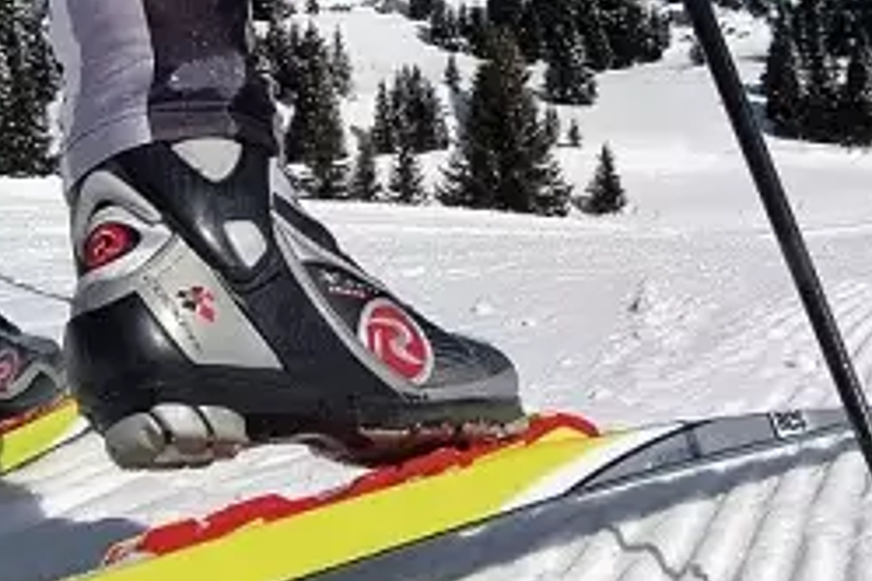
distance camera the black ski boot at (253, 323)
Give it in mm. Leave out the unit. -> 919
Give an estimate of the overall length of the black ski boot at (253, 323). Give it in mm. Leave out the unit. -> 257
